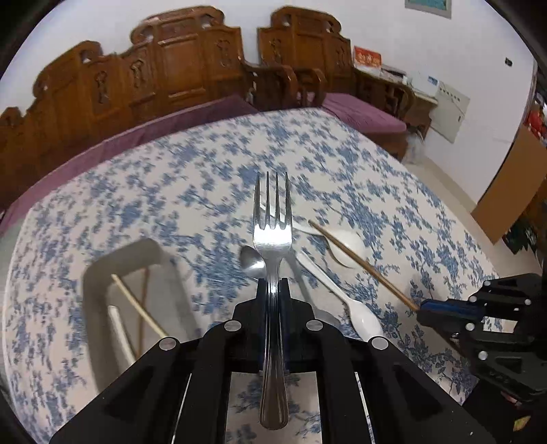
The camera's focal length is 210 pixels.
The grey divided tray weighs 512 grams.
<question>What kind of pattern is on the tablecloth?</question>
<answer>The tablecloth has a floral pattern of small blue sprigs on a white background.</answer>
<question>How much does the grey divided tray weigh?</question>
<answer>The grey divided tray weighs 512 grams.</answer>
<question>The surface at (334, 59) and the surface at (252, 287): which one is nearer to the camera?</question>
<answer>The surface at (252, 287) is nearer.</answer>
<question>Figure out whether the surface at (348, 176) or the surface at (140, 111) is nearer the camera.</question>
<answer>The surface at (348, 176), it seems.</answer>
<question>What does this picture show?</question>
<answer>It shows utensils and a grey divided tray on a cloth-covered table, with wooden seating behind it and a black robotic gripper at the right.</answer>
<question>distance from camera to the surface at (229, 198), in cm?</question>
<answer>Maybe 33.4 cm.</answer>
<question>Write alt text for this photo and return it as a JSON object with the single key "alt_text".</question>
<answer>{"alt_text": "A table with a floral cloth holding a grey divided tray and several utensils, with a fork upright in the foreground and a black robotic gripper at the right."}</answer>
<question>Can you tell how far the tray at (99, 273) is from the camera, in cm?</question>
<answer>It's roughly 20.0 cm from the lens.</answer>
